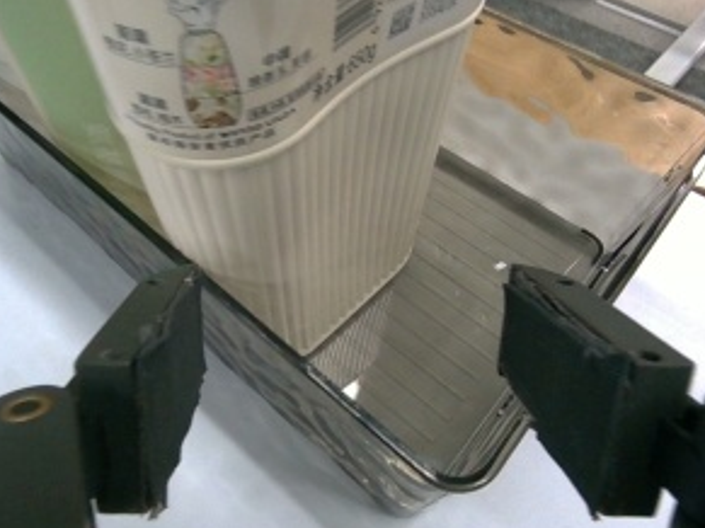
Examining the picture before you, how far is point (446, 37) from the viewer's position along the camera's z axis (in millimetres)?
132

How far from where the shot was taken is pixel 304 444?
189 millimetres

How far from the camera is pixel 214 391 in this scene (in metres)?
0.196

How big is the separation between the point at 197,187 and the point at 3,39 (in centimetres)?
7.6

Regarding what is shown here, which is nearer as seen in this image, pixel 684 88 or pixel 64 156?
pixel 64 156

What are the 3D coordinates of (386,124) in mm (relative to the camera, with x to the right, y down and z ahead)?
(8, -35, 135)

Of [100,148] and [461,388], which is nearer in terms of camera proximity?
[100,148]

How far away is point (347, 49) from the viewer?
101 millimetres

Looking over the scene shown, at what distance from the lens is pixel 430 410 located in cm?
19.8

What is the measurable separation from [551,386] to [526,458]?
4.74 inches

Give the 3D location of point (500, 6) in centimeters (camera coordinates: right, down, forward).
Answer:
(38.1, -67.3, 141.2)

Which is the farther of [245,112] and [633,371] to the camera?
[245,112]

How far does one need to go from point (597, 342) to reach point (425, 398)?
0.424ft

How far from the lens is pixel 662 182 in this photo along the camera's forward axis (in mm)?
200

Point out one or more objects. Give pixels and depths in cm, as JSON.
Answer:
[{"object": "cream bottle", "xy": [291, 187], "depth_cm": 11.9}, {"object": "tray floor", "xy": [507, 224], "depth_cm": 24.4}]

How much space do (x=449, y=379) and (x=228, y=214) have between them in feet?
0.404

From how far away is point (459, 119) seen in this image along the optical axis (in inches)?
9.80

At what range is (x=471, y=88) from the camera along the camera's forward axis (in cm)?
23.2
